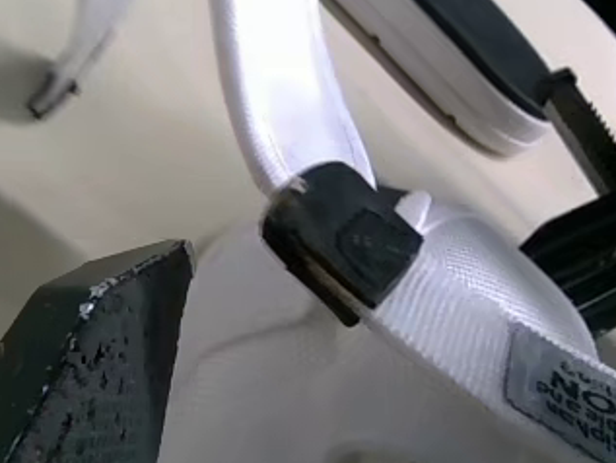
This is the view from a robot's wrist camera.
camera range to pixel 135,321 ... 8.2 cm
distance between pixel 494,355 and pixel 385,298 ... 1.5 cm
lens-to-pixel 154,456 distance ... 8.6 cm
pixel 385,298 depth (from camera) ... 8.7 cm
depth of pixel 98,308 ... 7.5 cm
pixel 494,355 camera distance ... 8.8 cm
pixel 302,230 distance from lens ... 8.9 cm
